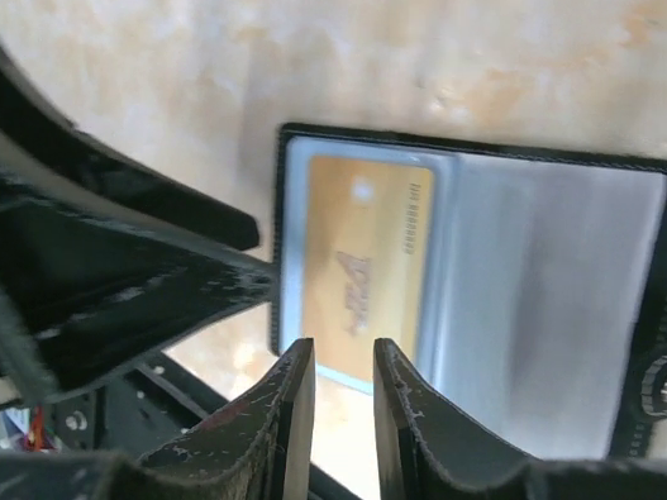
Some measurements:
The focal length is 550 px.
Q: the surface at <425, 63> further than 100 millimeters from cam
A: Yep.
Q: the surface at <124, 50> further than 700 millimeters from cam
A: Nope.
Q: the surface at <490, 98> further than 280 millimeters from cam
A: Nope.
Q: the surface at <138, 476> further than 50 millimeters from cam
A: Nope.
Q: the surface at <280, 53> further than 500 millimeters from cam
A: Nope.
